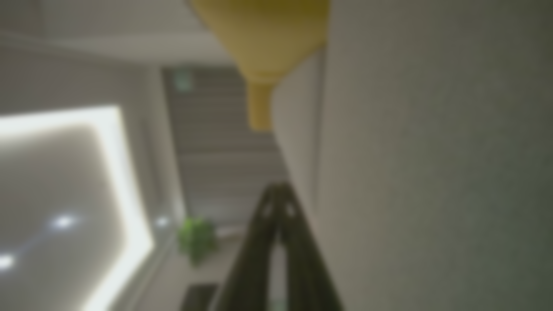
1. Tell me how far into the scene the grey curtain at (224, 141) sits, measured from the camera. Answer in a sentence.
Seen from the camera, the grey curtain at (224, 141) lies at a depth of 3.91 m.
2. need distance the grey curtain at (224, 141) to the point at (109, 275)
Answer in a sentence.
The real-world distance between the grey curtain at (224, 141) and the point at (109, 275) is approximately 2.54 m.
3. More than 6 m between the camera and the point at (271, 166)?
Nope.
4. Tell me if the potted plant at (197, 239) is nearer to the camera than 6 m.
Yep.
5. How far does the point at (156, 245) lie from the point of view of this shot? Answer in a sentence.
Relative to the camera, the point at (156, 245) sits at a depth of 3.64 m.
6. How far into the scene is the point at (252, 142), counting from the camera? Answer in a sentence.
The picture puts the point at (252, 142) at a depth of 3.94 m.
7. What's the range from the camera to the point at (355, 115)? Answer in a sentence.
The distance from the camera to the point at (355, 115) is 0.25 m.
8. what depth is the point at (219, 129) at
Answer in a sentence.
The estimated depth of the point at (219, 129) from the camera is 3.83 m.
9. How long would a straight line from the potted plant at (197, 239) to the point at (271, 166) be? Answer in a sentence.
Going straight from the potted plant at (197, 239) to the point at (271, 166) covers 1.83 m.
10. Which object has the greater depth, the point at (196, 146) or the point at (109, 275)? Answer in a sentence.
Comparing the point at (196, 146) with the point at (109, 275), the object at greater depth is the point at (196, 146).
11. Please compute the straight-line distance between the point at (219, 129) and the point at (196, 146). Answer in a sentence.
Measured point to point, the point at (219, 129) and the point at (196, 146) are 0.57 m apart.
